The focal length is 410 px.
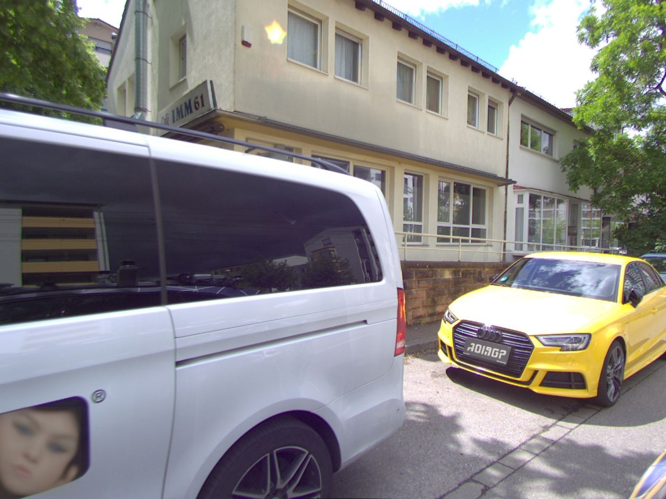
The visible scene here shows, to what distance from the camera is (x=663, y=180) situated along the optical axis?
15.8 m

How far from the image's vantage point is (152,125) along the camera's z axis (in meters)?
1.60

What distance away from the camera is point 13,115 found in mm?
1338

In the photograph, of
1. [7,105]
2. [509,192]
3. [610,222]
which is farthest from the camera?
[610,222]

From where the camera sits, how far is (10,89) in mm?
1323

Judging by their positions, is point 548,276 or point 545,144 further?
point 545,144

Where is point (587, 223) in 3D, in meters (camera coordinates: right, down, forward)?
(13.19, -1.30, 20.96)

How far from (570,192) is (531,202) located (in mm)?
1906

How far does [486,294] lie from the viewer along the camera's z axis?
4726 mm

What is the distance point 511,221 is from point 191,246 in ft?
51.6

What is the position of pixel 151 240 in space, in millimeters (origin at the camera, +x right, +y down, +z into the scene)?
(-663, -32, 1531)

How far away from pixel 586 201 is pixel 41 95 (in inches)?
863

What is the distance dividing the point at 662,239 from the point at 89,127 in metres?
18.2

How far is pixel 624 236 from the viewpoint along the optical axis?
54.0ft

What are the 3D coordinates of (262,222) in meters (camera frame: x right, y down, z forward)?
(-0.31, -0.11, 1.78)

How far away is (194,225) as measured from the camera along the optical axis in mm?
1581

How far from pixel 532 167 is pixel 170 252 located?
17.3 meters

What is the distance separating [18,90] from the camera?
135 cm

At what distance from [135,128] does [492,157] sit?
14.3m

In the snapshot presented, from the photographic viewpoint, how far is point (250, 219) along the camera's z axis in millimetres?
1756

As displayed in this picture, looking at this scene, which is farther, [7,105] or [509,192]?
[509,192]

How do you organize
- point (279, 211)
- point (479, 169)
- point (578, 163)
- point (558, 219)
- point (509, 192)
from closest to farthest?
point (279, 211)
point (479, 169)
point (509, 192)
point (578, 163)
point (558, 219)

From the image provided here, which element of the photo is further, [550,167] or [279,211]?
[550,167]
